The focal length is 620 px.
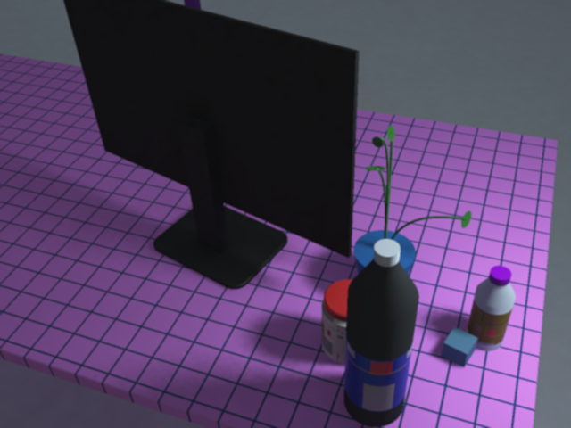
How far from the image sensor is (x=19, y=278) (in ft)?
3.768

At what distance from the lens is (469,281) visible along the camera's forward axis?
1098mm

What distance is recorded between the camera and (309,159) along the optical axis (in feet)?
3.012

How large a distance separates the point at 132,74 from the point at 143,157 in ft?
0.593

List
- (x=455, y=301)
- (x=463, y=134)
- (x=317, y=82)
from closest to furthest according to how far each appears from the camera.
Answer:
(x=317, y=82) < (x=455, y=301) < (x=463, y=134)

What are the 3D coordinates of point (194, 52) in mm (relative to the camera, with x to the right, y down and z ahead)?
(-135, -242, 934)

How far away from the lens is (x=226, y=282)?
3.630 feet

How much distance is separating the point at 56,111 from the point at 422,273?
1.037m

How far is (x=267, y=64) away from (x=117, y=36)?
0.309 meters

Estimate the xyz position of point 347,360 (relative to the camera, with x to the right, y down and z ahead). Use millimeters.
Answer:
(84, 198, 842)

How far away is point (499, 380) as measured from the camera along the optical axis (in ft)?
3.089

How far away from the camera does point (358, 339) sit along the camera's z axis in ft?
2.571

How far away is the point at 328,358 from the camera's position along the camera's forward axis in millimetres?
984

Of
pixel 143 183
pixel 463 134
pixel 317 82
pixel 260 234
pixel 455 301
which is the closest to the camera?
pixel 317 82

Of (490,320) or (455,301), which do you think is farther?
(455,301)

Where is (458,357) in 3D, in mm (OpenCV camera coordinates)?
(264, 219, 956)

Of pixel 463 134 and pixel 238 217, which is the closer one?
pixel 238 217

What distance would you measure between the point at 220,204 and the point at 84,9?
0.396 metres

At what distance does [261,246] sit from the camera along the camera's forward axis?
1.173 m

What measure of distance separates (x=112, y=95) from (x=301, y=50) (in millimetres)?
457

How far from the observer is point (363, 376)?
823mm

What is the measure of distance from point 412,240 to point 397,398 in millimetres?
394
